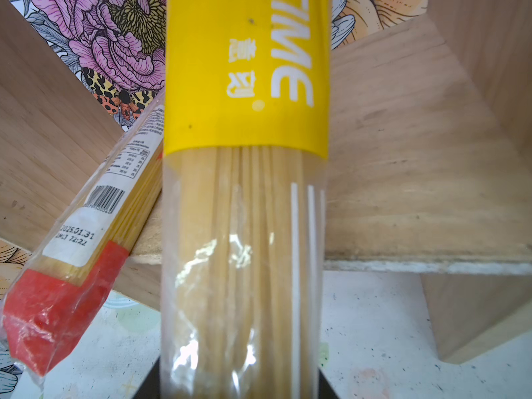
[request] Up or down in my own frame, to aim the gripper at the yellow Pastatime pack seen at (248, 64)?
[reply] up
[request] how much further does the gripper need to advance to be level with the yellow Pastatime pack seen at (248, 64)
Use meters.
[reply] 0.021 meters
